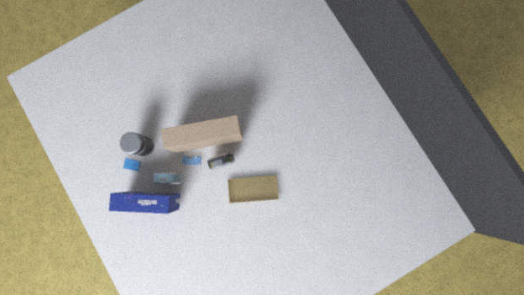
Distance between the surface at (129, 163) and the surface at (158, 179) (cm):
15.2
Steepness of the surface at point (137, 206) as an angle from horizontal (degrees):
0
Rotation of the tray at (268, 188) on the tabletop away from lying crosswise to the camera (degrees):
5
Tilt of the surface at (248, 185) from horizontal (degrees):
0
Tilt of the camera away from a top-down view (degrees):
5
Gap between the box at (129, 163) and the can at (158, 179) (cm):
7.4
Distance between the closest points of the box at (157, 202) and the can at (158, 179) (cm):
3.1
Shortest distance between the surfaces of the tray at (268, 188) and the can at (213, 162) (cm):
4.1
